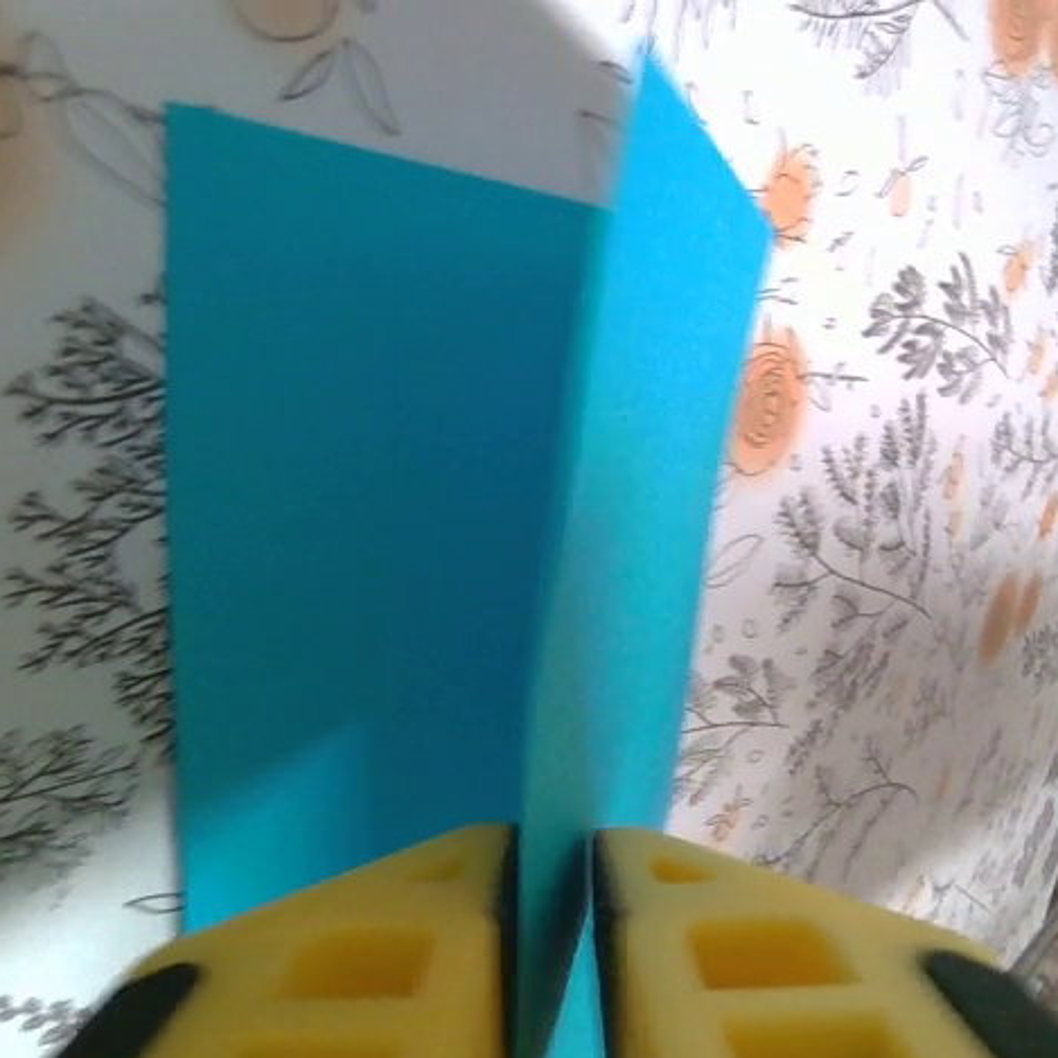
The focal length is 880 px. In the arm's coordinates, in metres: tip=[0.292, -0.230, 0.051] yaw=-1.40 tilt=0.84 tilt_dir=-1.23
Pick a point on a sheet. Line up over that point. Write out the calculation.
Sheet: pixel (357, 495)
Where the gripper would land: (561, 864)
Offset right in the image ≈ 0.001 m
Offset up in the image ≈ 0.034 m
Image right, in the arm's axes = (cos(yaw), sin(yaw)) = (cos(-1.40), sin(-1.40)) = (0.170, -0.985)
Image up, in the arm's axes = (-sin(yaw), cos(yaw)) = (0.985, 0.170)
Move = offset right * image right + offset up * image up = 0.001 * (0.170, -0.985) + 0.034 * (0.985, 0.170) = (0.034, 0.005) m
Goal = tip + move = (0.292, -0.230) + (0.034, 0.005) = (0.326, -0.225) m
Length of the move = sqrt(0.034^2 + 0.005^2) = 0.034 m
Lined up before moving (within 0.02 m)? 0.034 >= 0.02, so no
